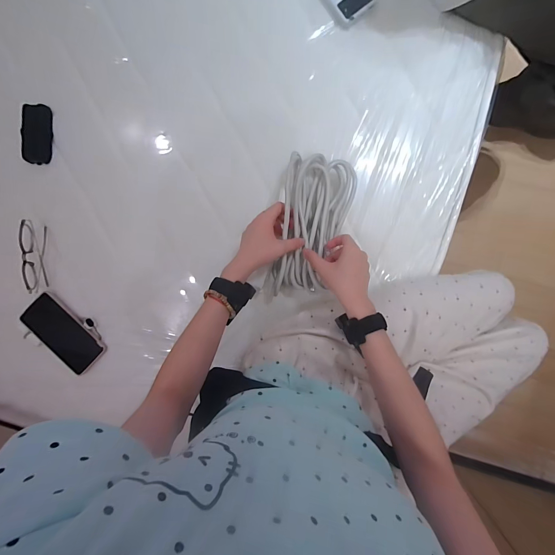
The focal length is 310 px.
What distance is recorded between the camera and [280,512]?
0.615 feet

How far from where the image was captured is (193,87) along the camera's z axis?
1.901ft

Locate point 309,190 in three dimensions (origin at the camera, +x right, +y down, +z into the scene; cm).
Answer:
(5.3, -14.3, 50.7)

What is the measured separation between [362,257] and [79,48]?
70.1 centimetres

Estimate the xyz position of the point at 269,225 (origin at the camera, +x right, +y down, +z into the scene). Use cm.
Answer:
(-1.2, -7.7, 45.8)

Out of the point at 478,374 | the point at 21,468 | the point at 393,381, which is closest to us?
the point at 21,468

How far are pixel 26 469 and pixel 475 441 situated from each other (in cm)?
125.9

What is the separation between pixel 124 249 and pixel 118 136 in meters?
0.22

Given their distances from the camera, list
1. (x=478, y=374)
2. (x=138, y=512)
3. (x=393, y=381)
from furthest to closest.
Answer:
1. (x=478, y=374)
2. (x=393, y=381)
3. (x=138, y=512)

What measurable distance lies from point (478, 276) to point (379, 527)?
44.8 cm

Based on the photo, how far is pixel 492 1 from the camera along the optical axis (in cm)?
51.3

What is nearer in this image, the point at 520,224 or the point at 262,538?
the point at 262,538

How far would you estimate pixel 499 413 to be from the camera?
103.4 centimetres

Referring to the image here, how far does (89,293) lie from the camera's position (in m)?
0.61

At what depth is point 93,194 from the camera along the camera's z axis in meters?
0.59

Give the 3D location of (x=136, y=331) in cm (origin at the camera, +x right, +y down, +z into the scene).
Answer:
(-27.5, 10.5, 59.5)

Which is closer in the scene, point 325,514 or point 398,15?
point 325,514

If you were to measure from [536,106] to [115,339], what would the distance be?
3.104ft

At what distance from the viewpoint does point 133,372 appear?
1.943ft

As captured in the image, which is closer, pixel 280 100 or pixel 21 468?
pixel 21 468

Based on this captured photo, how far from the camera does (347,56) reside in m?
0.54

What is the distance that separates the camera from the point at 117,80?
0.61 metres

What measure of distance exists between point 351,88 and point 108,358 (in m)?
0.68
